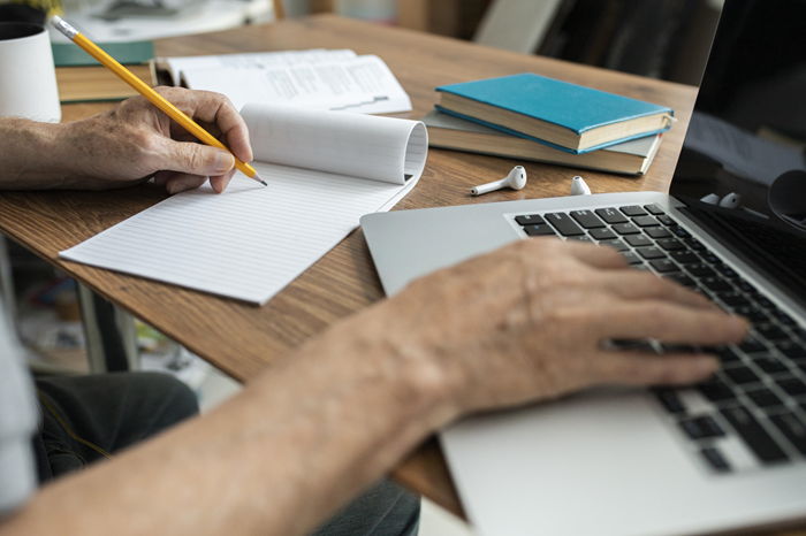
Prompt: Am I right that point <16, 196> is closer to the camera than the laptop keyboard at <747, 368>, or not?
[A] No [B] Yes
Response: [A] No

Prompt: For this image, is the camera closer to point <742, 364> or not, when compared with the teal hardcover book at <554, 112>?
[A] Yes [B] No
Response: [A] Yes

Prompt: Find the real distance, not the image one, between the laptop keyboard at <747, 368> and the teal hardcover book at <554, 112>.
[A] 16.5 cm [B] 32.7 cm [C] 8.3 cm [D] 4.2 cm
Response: [B] 32.7 cm

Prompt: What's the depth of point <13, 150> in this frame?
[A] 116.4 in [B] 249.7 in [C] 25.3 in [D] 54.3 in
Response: [C] 25.3 in

